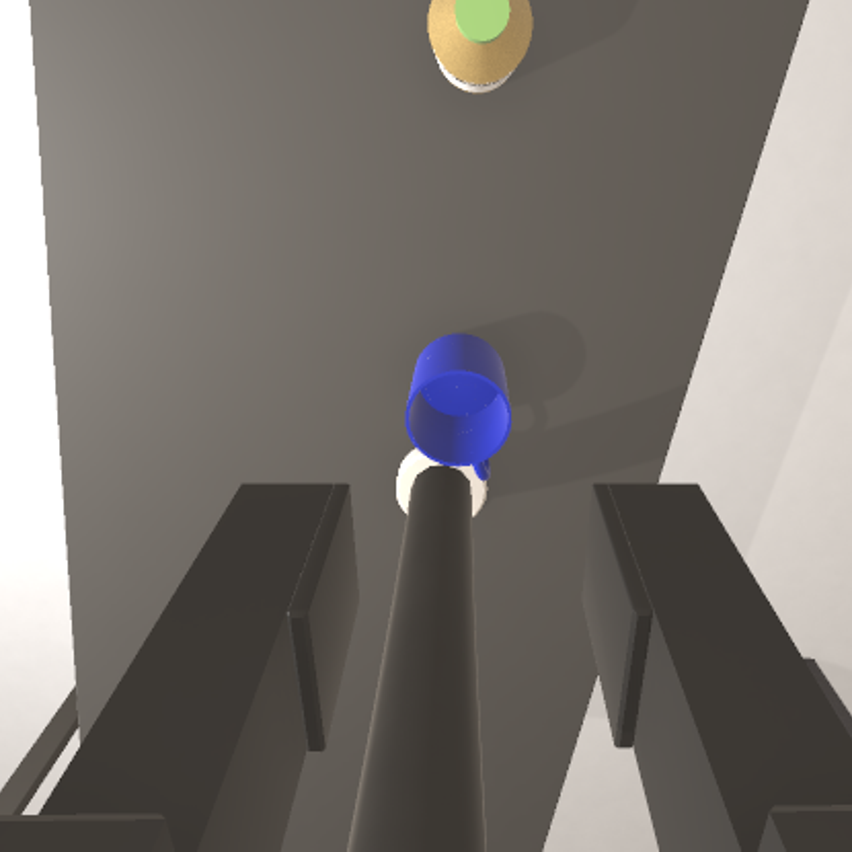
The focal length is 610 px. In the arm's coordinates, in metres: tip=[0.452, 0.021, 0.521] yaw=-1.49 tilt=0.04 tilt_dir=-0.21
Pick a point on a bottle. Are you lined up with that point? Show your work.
Bottle: pixel (479, 25)
Where the gripper would land: (466, 208)
Offset right in the picture ≈ 0.006 m
Offset up in the picture ≈ 0.116 m
Picture right, in the arm's axes = (cos(yaw), sin(yaw)) = (cos(-1.49), sin(-1.49)) = (0.081, -0.997)
Picture up, in the arm's axes = (-sin(yaw), cos(yaw)) = (0.997, 0.081)
Move = offset right × picture right + offset up × picture up = 0.006 × (0.081, -0.997) + 0.116 × (0.997, 0.081) = (0.116, 0.003) m
New position = tip + move = (0.452, 0.021) + (0.116, 0.003) = (0.568, 0.024) m
Distance to move = √(0.116² + 0.003²) = 0.116 m
Lined up (within 0.02 m)? 0.116 ≥ 0.02, so no
